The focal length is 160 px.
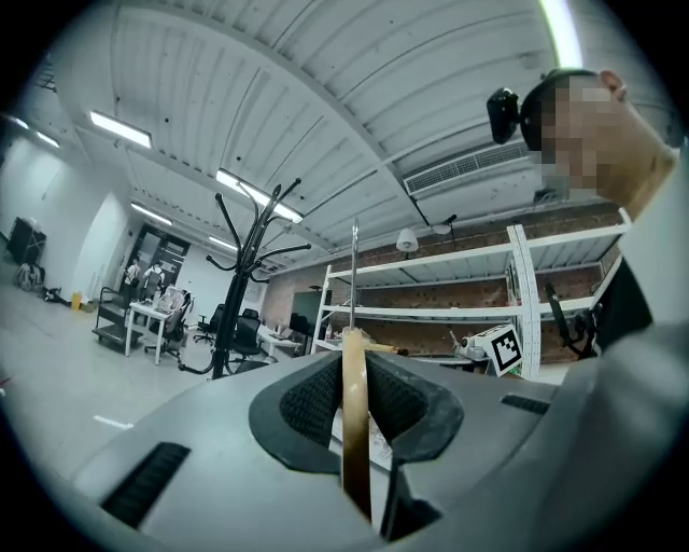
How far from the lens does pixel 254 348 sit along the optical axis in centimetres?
268.5

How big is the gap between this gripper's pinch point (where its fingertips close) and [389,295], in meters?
2.04

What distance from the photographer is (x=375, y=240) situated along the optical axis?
258.0 centimetres

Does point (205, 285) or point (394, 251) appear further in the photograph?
point (205, 285)

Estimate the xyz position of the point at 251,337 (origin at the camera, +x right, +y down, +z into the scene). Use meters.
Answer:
(-1.896, 1.274, 2.866)

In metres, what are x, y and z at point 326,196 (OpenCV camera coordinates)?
(-0.266, -1.058, 2.087)

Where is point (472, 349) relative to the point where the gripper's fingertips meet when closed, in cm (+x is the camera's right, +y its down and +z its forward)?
(21.0, 7.8, 11.7)

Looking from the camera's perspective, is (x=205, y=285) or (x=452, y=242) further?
(x=205, y=285)

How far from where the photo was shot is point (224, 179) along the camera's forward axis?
1.43 meters

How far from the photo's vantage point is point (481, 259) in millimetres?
1022

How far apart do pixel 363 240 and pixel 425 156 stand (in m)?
1.67

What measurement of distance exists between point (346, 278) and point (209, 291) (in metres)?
4.66

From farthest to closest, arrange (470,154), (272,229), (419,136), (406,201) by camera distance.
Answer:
(272,229) → (406,201) → (419,136) → (470,154)

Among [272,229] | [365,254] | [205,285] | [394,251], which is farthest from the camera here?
[205,285]

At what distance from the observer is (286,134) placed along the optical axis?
4.231 feet

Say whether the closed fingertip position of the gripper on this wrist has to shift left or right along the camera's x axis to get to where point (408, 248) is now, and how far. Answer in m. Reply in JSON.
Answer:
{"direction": "right", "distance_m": 0.606}

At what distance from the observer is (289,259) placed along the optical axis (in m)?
4.66

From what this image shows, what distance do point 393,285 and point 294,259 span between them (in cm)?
335.2

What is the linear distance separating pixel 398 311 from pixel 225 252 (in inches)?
214.88

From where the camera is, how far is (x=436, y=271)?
4.678ft

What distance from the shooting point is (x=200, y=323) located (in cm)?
319.5

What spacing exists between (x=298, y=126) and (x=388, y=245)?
1.95 meters

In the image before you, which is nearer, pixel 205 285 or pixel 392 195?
pixel 392 195

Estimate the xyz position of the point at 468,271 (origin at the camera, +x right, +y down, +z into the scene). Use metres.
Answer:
(1.117, -0.029, 1.281)

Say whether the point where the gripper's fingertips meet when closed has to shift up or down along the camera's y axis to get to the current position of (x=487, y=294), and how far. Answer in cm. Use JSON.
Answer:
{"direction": "down", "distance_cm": 14.7}

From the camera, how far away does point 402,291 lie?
1961 millimetres

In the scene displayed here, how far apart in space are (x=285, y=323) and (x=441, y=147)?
4247 millimetres
